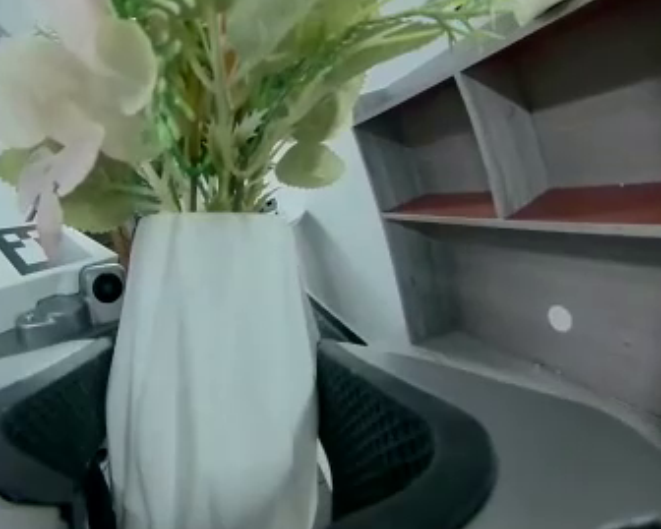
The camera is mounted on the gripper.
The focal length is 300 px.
the vase @ (215, 396) distance from lens	7.0 cm
